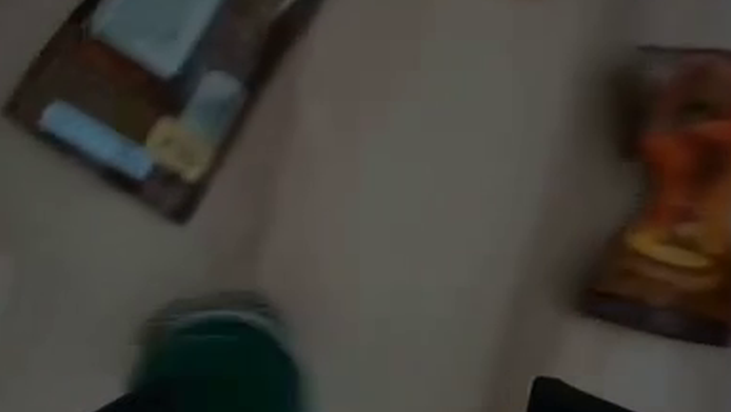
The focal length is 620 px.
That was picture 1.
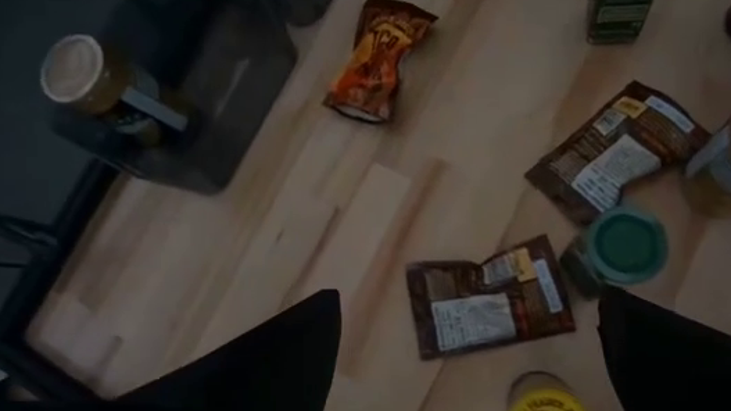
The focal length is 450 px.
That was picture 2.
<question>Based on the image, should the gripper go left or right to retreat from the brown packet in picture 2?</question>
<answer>left</answer>
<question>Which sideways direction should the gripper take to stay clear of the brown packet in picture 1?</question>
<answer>right</answer>
